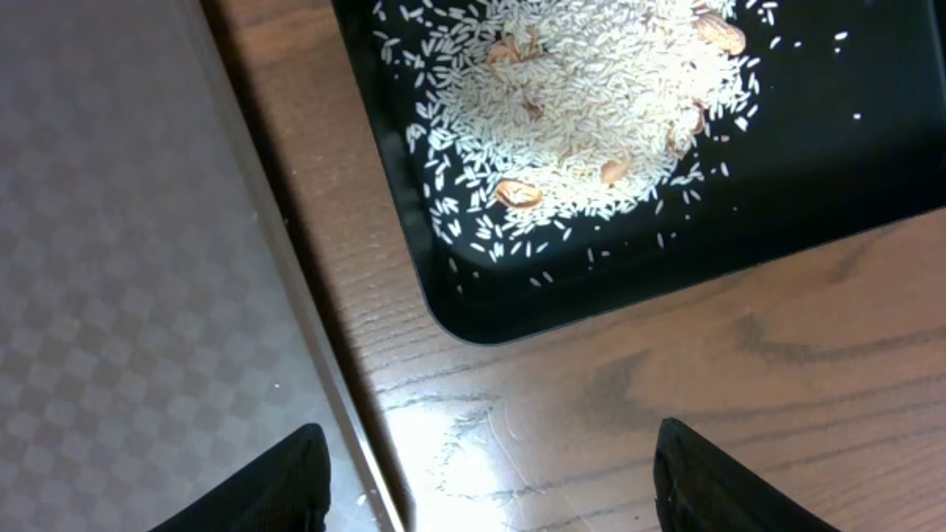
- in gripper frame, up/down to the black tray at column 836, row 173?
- Moving 1.9 centimetres up aligns it.
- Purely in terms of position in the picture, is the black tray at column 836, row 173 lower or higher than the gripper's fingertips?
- The black tray at column 836, row 173 is higher in the picture.
